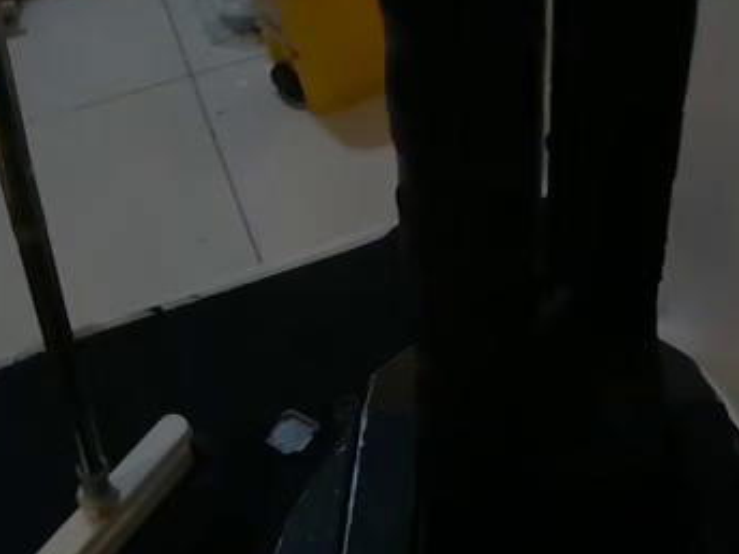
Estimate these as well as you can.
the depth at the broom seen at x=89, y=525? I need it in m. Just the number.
0.756
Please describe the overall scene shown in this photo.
The photo shows a dimly lit floor, with pale tiles in the upper left and a dark surface below them. Large black shapes fill much of the center and right. A long-handled tool with a pale head stands at the left, and part of a yellow object with a dark wheel is visible at the top.
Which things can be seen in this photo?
Long-handled tool, yellow wheeled object, pale floor tiles, small pale scrap, large dark shapes
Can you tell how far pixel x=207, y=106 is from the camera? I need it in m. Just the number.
1.358
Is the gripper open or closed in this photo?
The gripper's state cannot be determined with confidence, because the dark shapes in the foreground are too poorly lit.
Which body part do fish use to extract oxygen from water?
Fish use their gills to extract oxygen from water.
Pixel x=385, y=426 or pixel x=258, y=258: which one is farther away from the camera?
pixel x=258, y=258
